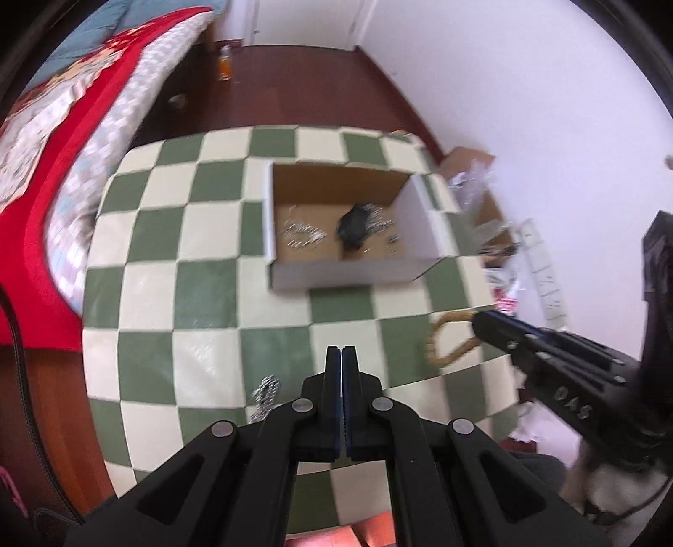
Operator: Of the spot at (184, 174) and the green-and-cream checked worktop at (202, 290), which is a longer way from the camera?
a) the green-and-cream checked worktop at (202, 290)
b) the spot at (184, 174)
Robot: b
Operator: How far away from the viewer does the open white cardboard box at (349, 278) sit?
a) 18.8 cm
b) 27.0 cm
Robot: b
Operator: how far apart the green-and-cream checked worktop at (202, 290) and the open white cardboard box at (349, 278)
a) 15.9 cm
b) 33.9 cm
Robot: a
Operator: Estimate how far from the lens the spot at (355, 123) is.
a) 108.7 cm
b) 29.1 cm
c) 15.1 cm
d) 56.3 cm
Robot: a
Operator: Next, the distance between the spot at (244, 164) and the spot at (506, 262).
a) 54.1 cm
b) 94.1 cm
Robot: b
